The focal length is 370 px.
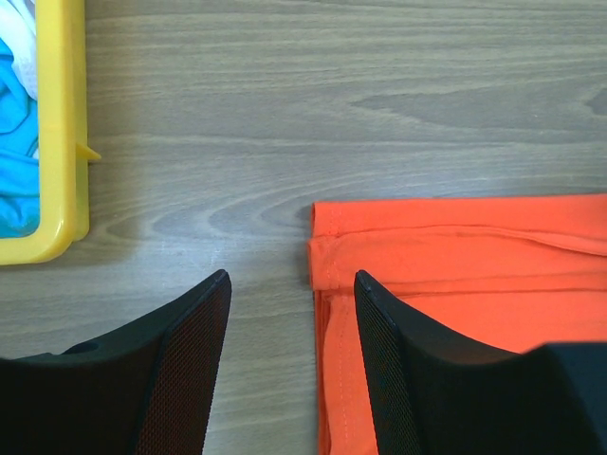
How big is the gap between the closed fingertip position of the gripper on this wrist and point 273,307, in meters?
0.098

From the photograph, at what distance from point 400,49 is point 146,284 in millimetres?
242

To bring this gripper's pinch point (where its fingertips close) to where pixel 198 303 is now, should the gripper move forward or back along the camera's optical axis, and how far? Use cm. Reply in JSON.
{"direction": "back", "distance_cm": 4.4}

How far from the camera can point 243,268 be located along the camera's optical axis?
24.1cm

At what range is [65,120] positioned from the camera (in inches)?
6.96

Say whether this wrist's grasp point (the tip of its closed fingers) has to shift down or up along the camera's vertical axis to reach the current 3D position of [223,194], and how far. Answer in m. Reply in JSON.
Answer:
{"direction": "up", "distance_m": 0.043}

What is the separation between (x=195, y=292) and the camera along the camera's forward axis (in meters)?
0.117

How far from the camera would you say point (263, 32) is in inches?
10.15

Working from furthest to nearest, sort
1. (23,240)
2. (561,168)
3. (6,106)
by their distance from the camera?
(561,168) > (6,106) > (23,240)

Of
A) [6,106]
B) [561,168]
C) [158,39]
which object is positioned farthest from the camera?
[561,168]

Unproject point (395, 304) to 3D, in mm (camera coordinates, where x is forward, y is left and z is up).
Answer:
(105, -25, -21)

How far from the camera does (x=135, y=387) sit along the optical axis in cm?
6.6

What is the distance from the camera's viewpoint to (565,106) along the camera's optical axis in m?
0.286

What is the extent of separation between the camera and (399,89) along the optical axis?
10.55 inches

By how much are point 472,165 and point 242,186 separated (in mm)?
167

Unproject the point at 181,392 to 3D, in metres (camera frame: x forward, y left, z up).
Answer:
(0.090, 0.030, -0.039)

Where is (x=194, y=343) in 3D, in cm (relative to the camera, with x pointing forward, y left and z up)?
(10.1, 3.0, -3.0)

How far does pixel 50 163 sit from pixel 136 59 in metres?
0.110

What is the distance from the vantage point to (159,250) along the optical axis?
0.235 meters

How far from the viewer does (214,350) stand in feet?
0.399

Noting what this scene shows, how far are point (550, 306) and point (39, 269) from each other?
342 mm

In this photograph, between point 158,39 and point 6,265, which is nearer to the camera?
point 6,265

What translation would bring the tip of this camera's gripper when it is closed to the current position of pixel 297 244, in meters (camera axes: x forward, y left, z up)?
(0.098, -0.001, 0.011)

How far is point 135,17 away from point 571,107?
32.8 centimetres

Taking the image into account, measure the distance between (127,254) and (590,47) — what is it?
381 millimetres

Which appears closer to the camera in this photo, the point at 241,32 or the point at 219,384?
the point at 219,384

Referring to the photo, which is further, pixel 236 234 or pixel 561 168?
pixel 561 168
